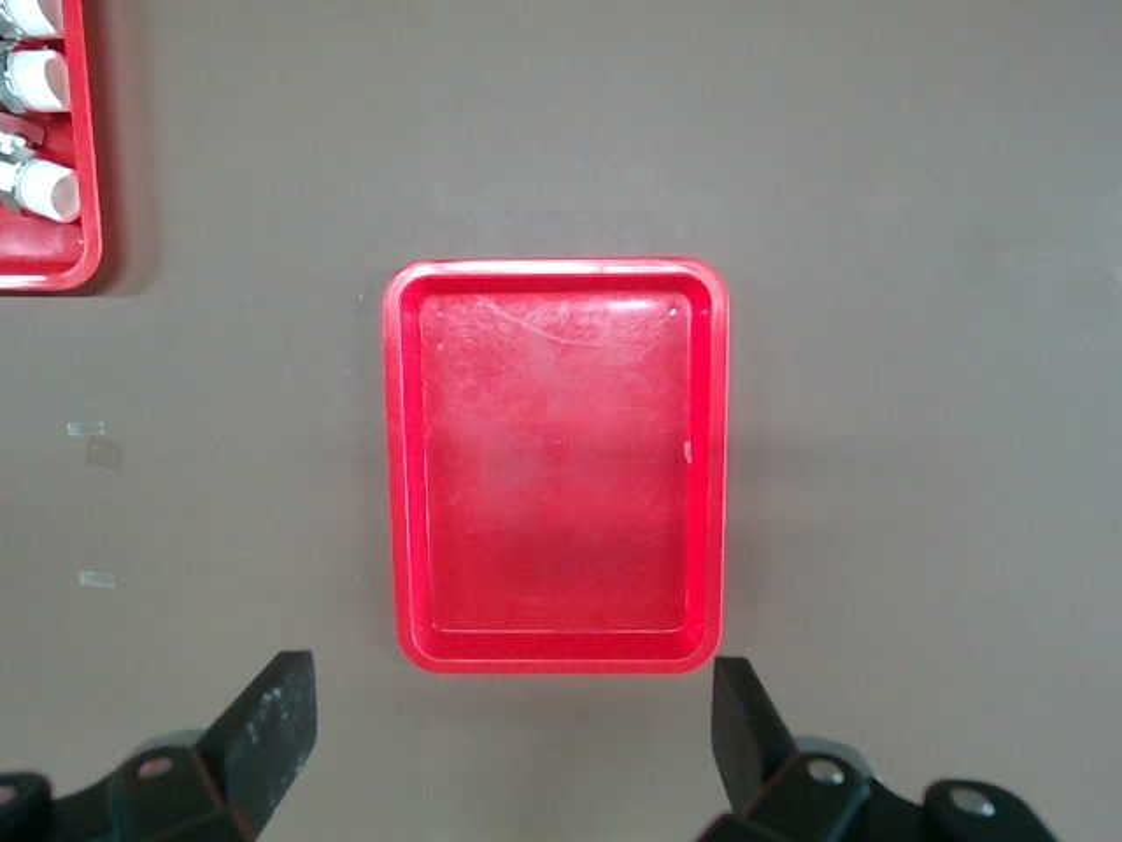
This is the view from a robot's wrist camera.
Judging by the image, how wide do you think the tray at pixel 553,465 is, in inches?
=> approx. 10.5in
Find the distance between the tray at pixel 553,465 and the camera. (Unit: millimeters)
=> approx. 561mm
